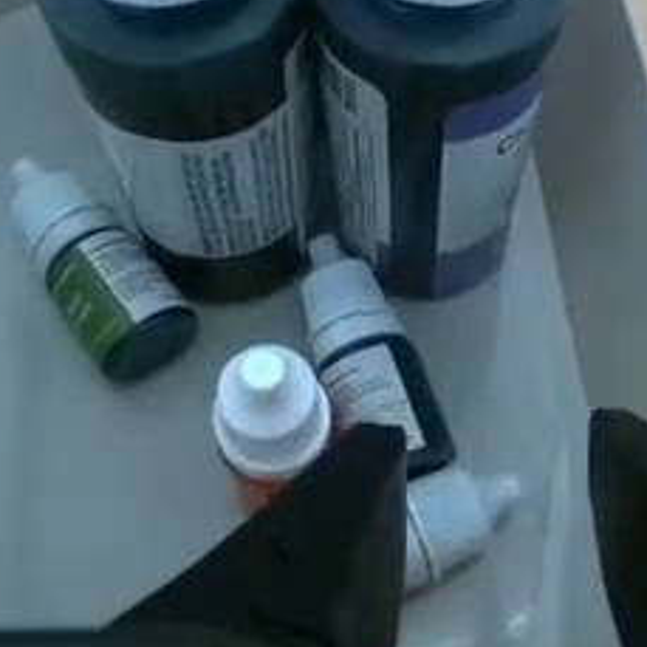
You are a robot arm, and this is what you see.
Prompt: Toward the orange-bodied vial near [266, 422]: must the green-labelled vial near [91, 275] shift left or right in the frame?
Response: right

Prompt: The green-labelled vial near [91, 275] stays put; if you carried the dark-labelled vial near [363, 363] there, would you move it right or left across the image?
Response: left

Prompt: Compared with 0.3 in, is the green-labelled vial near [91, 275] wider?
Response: yep

